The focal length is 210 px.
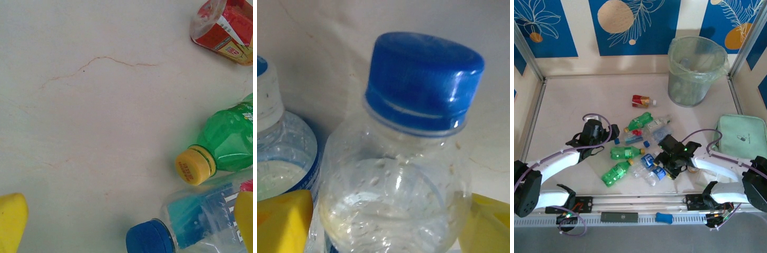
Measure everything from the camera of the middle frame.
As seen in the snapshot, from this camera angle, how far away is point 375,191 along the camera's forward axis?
0.081m

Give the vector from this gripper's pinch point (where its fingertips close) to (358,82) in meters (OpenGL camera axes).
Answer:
(-0.011, 0.054, -0.002)

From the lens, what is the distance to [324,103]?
109mm

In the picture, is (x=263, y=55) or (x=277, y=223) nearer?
(x=277, y=223)

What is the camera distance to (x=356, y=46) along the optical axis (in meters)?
0.086

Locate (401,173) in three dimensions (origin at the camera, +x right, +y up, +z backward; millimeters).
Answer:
(7, -19, -83)

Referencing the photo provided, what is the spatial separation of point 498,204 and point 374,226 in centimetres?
4.7

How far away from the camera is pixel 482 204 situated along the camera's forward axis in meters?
0.077

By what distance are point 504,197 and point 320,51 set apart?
0.382 ft

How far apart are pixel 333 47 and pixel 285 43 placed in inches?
0.98

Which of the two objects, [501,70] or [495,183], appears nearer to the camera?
[501,70]

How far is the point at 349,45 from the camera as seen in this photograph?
8.6 cm

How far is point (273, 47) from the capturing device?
99 mm

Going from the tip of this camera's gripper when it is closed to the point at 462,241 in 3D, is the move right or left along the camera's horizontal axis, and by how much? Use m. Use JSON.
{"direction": "right", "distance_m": 0.033}

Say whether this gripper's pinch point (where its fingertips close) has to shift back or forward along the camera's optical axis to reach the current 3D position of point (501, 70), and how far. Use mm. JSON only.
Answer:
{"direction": "back", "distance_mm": 19}

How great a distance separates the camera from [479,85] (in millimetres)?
80

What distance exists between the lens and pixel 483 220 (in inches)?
2.71

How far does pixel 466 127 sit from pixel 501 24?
42 mm

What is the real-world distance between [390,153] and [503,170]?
0.185 feet

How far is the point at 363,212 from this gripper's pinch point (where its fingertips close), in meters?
0.016

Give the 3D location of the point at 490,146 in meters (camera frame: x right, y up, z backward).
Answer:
(0.048, -0.009, -0.094)

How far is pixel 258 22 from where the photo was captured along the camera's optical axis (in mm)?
93

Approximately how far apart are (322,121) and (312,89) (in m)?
0.019

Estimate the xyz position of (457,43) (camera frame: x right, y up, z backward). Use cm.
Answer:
(2.7, 3.0, -7.6)
